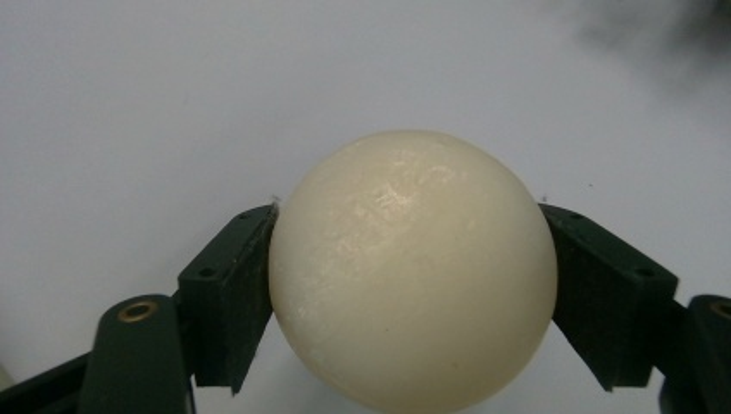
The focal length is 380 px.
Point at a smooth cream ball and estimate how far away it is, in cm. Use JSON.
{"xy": [412, 254], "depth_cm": 7.2}
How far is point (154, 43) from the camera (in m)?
0.231
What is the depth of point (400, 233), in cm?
7.3
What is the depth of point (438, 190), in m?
0.076
